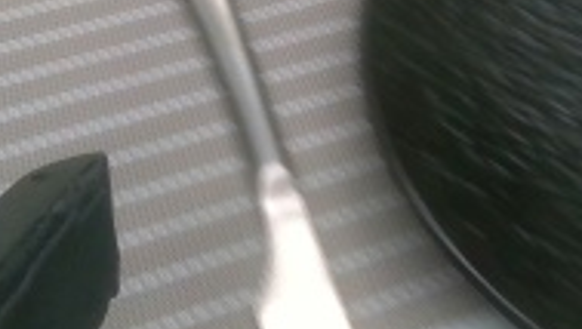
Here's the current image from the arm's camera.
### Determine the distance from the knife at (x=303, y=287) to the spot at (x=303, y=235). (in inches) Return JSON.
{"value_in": 0.6}

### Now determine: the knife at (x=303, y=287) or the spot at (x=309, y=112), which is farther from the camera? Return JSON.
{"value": "spot at (x=309, y=112)"}

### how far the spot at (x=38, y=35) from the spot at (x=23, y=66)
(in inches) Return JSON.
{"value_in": 0.5}

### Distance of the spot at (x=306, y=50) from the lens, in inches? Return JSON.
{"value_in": 8.2}

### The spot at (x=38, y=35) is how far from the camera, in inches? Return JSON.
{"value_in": 8.2}

